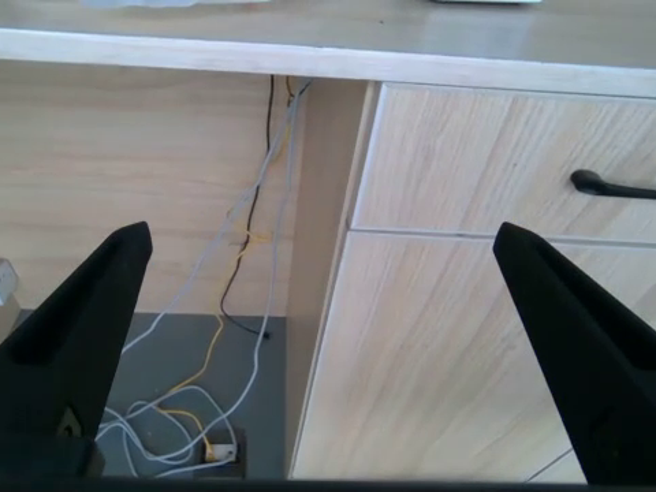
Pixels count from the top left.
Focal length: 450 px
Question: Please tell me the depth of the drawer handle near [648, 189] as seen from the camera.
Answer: I'd estimate 38.1 centimetres.

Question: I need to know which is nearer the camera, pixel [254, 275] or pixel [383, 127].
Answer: pixel [383, 127]

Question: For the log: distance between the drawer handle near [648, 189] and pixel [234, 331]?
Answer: Close to 98.0 centimetres.

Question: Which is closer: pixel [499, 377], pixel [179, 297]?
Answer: That would be pixel [499, 377].

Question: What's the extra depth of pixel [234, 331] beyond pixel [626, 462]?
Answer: Something like 109.0 centimetres.

